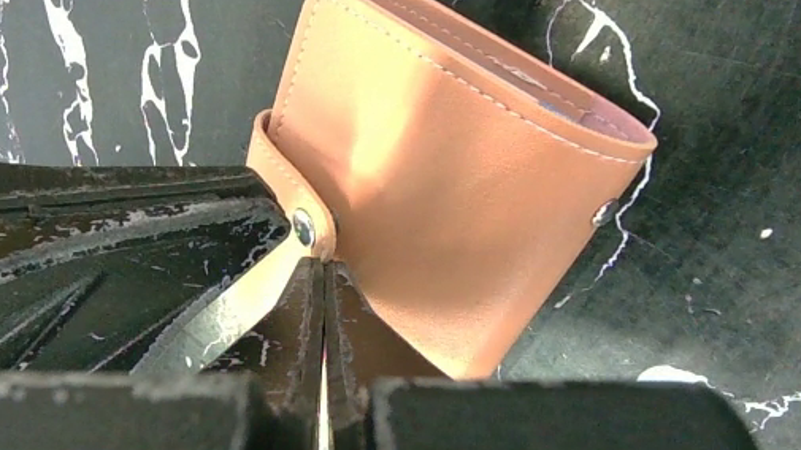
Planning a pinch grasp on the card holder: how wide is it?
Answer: 76 mm
